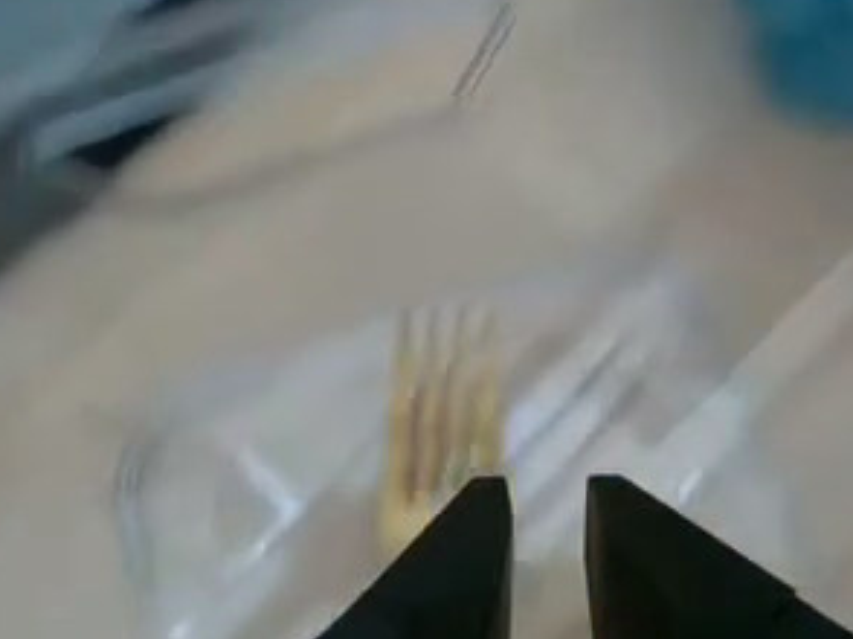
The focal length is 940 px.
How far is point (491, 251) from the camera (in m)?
0.229
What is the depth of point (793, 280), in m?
0.222
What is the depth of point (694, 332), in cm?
22.0
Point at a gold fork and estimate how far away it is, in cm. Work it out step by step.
Position in the image: (442, 413)
Edges: (387, 430), (503, 436)
Span in pixels = √((503 - 387)² + (436 - 430)²) = 116 px
True span ≈ 2.7 cm
Depth = focal length × true span / span in pixels = 940 × 2.7 / 116 = 21.9 cm
